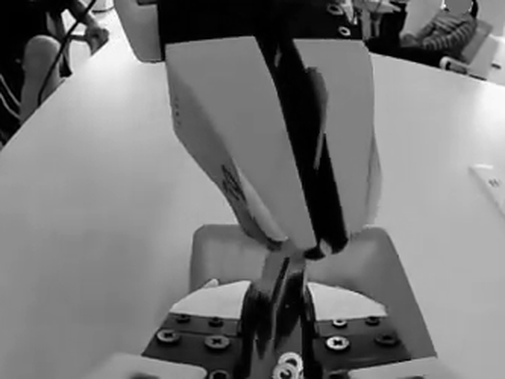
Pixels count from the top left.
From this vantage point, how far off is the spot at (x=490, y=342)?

That's 180mm.

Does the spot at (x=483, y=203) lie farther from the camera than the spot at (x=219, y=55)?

yep

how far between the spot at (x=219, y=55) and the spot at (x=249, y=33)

I get 11mm.

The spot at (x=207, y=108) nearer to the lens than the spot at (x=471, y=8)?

yep

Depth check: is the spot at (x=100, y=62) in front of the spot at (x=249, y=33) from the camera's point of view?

nope

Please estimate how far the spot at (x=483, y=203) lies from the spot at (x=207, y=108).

It comes to 373mm.

